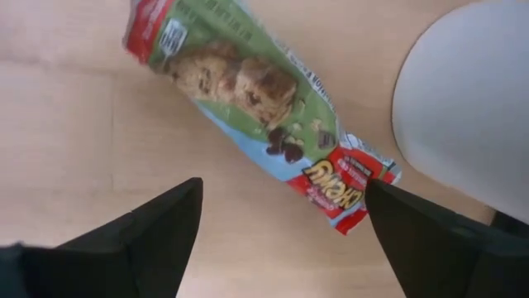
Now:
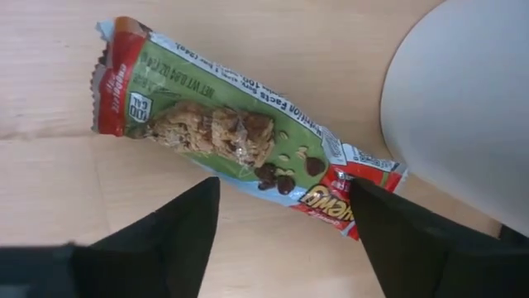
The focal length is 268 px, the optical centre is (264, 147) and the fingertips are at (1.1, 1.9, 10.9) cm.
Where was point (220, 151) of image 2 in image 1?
[240, 102]
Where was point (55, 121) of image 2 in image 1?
[79, 53]
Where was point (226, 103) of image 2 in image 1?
[258, 55]
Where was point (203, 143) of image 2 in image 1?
[224, 92]
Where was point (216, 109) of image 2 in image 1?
[247, 57]
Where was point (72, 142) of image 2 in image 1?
[92, 79]
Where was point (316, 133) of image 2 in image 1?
[332, 110]
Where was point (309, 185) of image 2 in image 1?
[316, 158]
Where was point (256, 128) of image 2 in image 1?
[280, 87]
